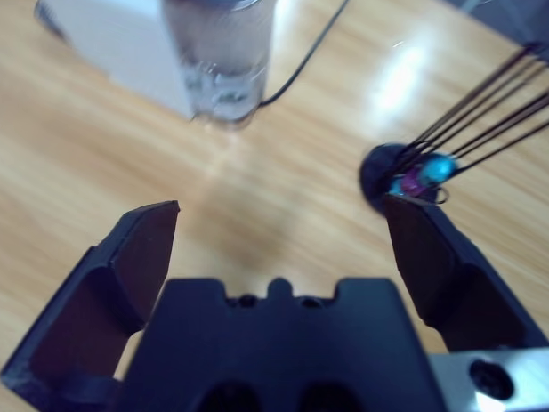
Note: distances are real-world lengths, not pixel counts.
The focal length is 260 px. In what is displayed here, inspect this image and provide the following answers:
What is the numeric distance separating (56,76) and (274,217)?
1.122 ft

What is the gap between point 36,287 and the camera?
28.2 cm

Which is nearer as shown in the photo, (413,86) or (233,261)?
(233,261)

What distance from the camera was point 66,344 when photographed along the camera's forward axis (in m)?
0.06

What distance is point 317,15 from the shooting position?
0.42 meters

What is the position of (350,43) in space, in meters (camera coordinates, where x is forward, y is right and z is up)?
(0.415, 0.117, 0.251)

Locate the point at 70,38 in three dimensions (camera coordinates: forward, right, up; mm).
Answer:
(324, -247, 203)

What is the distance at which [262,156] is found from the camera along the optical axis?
13.84 inches

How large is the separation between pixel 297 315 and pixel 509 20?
2444mm

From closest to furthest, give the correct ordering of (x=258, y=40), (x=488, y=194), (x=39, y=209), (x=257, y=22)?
(x=257, y=22) < (x=258, y=40) < (x=39, y=209) < (x=488, y=194)

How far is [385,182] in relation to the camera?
1.107ft

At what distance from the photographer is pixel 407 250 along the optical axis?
0.331 feet

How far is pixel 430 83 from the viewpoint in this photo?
1.349ft

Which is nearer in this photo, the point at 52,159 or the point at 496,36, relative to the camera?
the point at 52,159

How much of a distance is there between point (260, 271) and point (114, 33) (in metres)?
0.29

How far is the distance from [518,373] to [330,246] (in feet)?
0.93

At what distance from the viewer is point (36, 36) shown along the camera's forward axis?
0.36m

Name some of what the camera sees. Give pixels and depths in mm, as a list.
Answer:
- capsule stand (387, 173): 344 mm
